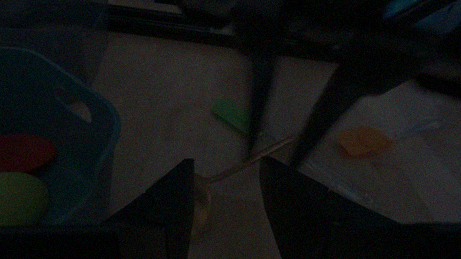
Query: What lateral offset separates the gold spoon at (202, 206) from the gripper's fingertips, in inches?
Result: left by 0.3 in
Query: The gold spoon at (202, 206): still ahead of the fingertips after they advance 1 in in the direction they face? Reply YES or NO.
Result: YES
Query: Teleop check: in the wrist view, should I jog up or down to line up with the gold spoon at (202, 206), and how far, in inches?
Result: down by 2.6 in
